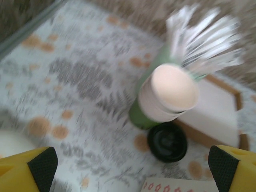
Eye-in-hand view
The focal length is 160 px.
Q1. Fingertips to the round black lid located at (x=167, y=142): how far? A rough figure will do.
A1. 0.29 meters

